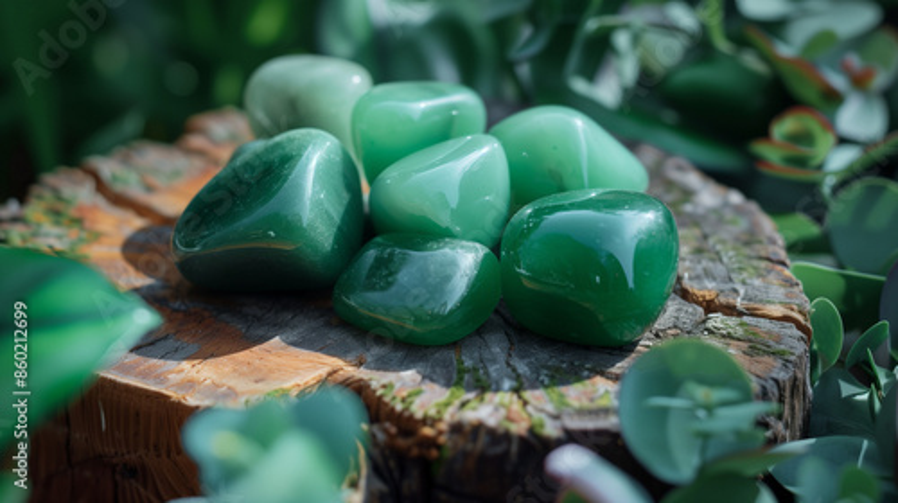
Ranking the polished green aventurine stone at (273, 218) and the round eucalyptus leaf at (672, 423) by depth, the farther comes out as the polished green aventurine stone.
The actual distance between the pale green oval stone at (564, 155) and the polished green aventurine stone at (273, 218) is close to 5.1 centimetres.
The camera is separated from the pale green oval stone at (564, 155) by 21.4 centimetres.
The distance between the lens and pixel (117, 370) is 19.3 centimetres.
